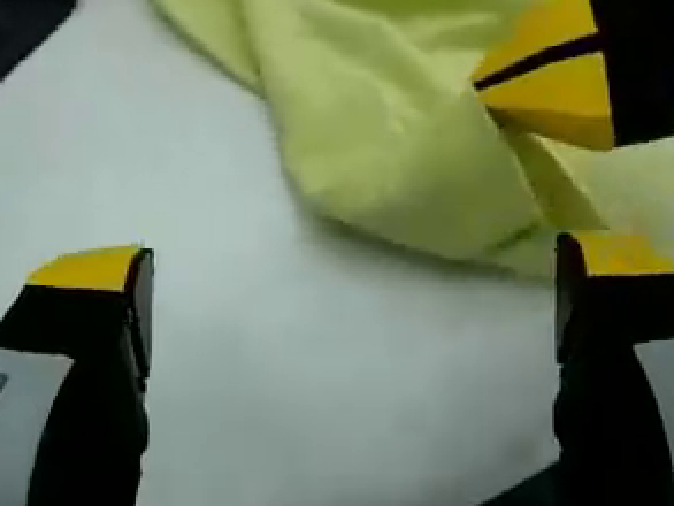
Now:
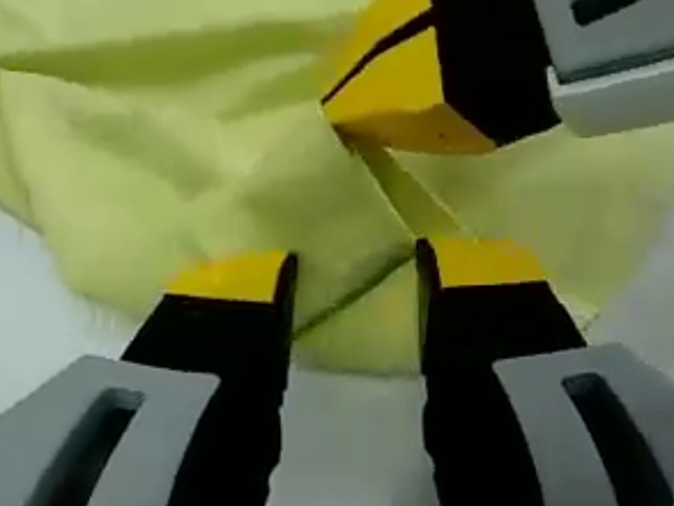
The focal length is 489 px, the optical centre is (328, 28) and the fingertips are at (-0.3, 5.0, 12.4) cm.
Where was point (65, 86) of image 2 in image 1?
out of view
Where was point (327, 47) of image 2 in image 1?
[507, 16]
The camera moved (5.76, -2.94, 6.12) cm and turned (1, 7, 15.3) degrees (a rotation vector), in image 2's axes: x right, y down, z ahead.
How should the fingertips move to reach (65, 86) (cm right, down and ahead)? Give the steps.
Match in image 1: out of view, so can't triangulate
Depth ≈ 17.0 cm
Right of the camera ≈ -10.2 cm
Down from the camera ≈ 2.3 cm
Offset = (right, down, depth) - fingertips = (-10.2, 2.3, 17.0) - (-0.3, 5.0, 12.4) = (-9.9, -2.7, 4.6) cm
Would the fingertips close on that exact spot? no
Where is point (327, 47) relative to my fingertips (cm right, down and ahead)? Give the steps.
Match in image 1: (507, 16)
Lens distortion: too large to triangulate
Depth ≈ 17.2 cm
Right of the camera = (x - centre x) × depth / focal length = (327 - 328) × 17.2 / 489 = 0.0 cm
Down from the camera = (y - centre y) × depth / focal length = (47 - 28) × 17.2 / 489 = 0.7 cm
Offset = (right, down, depth) - fingertips = (0.0, 0.7, 17.2) - (-0.3, 5.0, 12.4) = (0.3, -4.3, 4.8) cm
Would the fingertips close on that exact spot? no
